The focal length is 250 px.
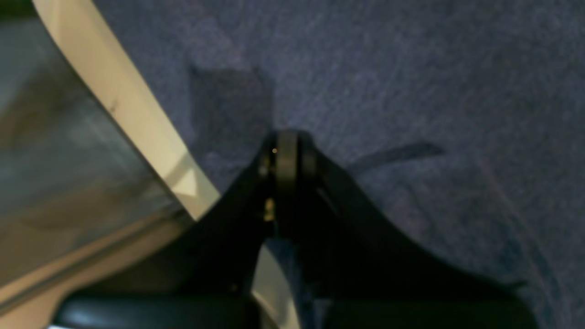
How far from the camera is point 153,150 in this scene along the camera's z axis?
183 mm

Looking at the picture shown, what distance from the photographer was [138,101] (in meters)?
0.18
